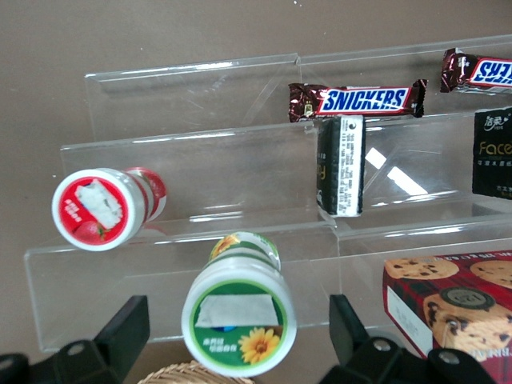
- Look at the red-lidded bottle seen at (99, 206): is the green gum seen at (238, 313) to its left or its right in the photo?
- right
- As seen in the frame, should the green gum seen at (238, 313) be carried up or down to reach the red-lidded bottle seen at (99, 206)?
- up
